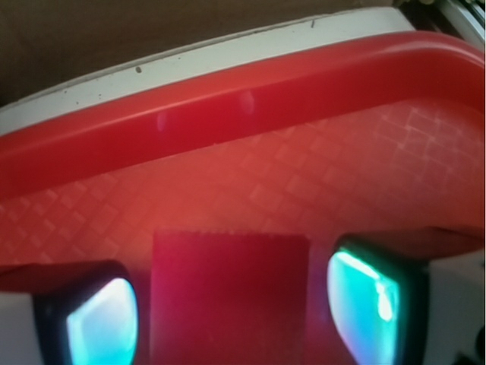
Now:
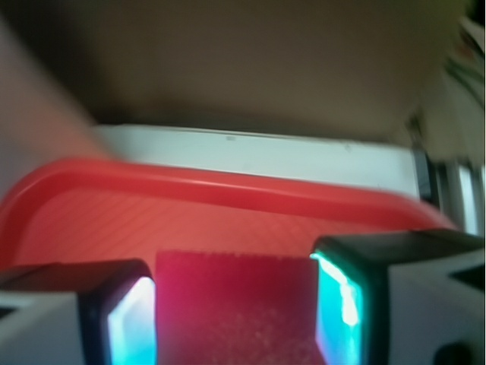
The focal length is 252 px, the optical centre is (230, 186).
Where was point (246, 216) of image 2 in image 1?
[195, 162]
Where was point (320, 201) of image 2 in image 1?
[304, 85]
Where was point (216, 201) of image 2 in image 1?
[139, 156]
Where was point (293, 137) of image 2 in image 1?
[231, 35]
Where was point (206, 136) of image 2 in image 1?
[105, 79]
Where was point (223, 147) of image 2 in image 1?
[134, 84]
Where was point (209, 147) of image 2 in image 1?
[114, 92]
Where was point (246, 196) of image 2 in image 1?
[181, 126]
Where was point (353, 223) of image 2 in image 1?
[366, 111]
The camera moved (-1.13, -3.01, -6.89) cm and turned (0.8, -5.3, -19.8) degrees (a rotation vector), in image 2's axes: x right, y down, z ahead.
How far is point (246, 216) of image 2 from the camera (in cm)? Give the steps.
In image 1: (195, 162)
Lens distortion: small
Corrected for the turn = (195, 162) rotated by (-0.8, 5.3, 19.8) degrees = (228, 159)
Disparity in y = 159 - 216 = -57 px
Pixels from centre = 159 - 186 = -27 px
Depth = (focal length * move down - pixels from centre * move ahead) / disparity = (252 * (-3.01) - (-27) * (-6.89)) / (-57) = (-758.52 - 186.03) / (-57) = -944.55 / (-57) = 16.6 cm
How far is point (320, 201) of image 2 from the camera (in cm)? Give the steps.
In image 1: (304, 85)
Lens distortion: small
Corrected for the turn = (304, 85) rotated by (-0.8, 5.3, 19.8) degrees = (360, 121)
Disparity in y = 121 - 201 = -80 px
Pixels from centre = 121 - 186 = -65 px
Depth = (focal length * move down - pixels from centre * move ahead) / disparity = (252 * (-3.01) - (-65) * (-6.89)) / (-80) = (-758.52 - 447.85) / (-80) = -1206.37 / (-80) = 15.1 cm
